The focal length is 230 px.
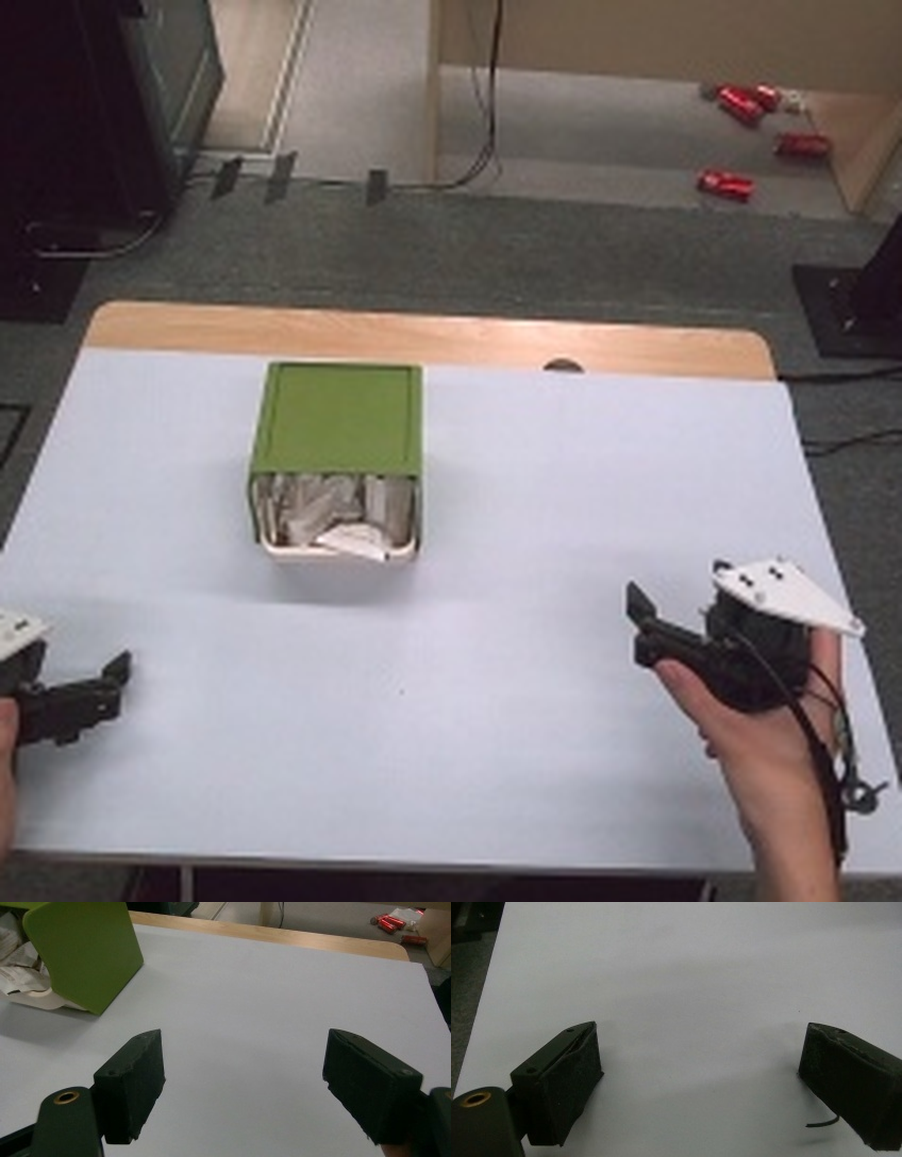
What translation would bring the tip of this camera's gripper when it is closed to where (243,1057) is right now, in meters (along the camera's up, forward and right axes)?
(-0.023, 0.132, 0.011)

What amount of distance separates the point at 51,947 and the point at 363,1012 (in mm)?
340

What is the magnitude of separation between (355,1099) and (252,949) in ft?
1.118

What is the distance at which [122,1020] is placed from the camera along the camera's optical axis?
282 mm

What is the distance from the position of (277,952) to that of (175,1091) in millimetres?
273

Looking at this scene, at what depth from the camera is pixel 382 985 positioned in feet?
1.034

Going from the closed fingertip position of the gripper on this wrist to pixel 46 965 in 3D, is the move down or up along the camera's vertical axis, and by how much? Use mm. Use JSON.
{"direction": "up", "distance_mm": 64}

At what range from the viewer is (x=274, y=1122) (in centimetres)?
20.1

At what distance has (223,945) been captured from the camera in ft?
1.274

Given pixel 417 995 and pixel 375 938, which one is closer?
pixel 417 995

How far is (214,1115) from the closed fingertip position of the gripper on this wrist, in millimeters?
118

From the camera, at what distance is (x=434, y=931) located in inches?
63.51

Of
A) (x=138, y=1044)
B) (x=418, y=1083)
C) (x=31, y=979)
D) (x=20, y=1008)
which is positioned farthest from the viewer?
(x=20, y=1008)

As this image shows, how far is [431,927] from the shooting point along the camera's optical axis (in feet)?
5.396

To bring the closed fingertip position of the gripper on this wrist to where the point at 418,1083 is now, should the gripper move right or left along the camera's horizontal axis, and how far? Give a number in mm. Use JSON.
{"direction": "right", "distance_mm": 43}

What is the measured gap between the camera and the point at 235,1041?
25.8 cm

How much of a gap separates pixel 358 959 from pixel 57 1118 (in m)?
0.412

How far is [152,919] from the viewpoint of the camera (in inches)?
19.41

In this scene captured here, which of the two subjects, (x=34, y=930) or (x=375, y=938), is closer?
(x=34, y=930)

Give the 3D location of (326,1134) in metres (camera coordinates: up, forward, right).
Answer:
(-0.089, 0.194, 0.085)

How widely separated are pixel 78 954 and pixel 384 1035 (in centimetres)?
34.3

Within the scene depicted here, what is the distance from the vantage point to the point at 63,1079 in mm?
231

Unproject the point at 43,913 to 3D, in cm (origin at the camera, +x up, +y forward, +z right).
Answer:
(9.9, 19.6, -15.4)

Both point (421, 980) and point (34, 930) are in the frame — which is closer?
point (34, 930)

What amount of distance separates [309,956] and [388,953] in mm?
153

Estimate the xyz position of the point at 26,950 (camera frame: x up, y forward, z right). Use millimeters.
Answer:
(83, 240, -207)

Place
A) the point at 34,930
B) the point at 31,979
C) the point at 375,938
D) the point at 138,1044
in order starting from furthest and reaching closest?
the point at 375,938
the point at 31,979
the point at 34,930
the point at 138,1044
